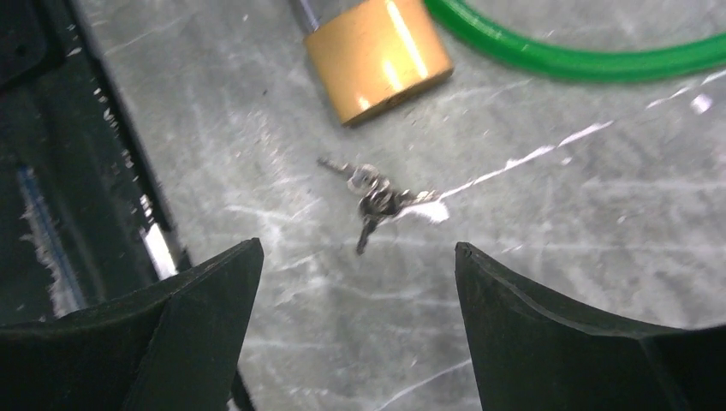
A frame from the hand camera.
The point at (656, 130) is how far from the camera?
Around 165 millimeters.
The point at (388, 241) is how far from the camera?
Around 184 millimeters.
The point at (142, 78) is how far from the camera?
Around 199 millimeters.
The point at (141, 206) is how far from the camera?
Around 200 millimeters.
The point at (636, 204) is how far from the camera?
Around 168 millimeters.
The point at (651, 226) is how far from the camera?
Around 167 millimeters.
